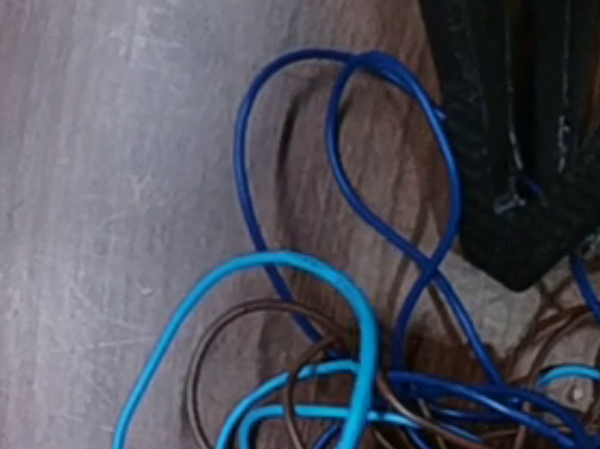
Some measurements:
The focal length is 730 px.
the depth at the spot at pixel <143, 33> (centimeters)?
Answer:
15.0 cm
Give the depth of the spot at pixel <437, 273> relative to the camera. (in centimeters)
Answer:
14.2 cm
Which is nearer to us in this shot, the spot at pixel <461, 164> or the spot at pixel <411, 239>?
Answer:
the spot at pixel <461, 164>
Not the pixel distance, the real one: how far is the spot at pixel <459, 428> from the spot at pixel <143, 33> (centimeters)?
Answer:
10.3 cm
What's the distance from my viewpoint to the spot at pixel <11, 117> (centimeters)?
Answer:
15.2 cm
